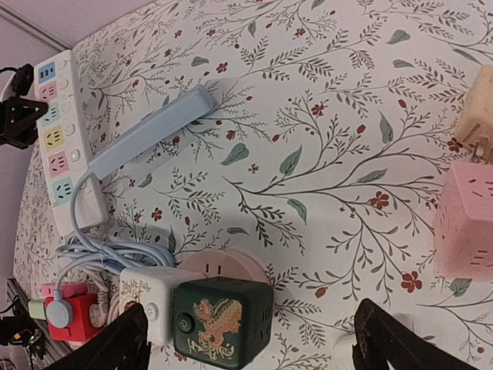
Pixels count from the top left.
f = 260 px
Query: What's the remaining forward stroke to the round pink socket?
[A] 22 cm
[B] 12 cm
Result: B
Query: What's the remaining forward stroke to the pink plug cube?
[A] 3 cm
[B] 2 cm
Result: A
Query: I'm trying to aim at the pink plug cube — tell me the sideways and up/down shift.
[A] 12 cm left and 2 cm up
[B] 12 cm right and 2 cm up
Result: B
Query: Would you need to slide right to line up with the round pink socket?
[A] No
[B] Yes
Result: A
